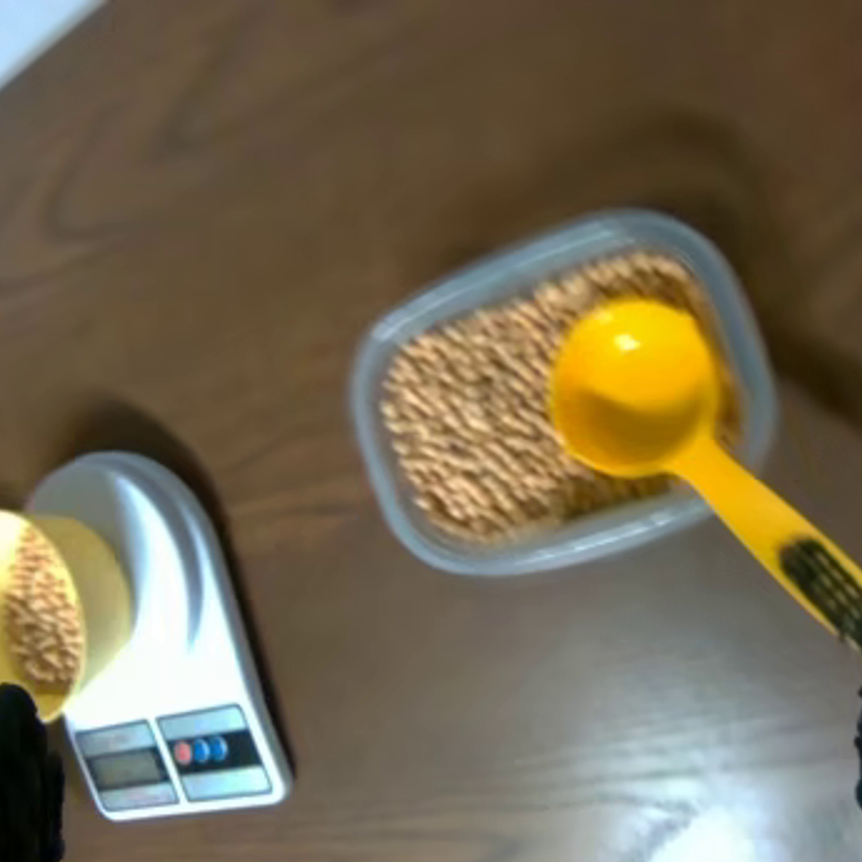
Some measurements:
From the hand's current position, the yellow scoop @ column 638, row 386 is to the right.
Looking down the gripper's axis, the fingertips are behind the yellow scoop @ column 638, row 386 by 22 cm.
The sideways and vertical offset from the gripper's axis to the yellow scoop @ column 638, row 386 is 8 cm to the right and 4 cm down.
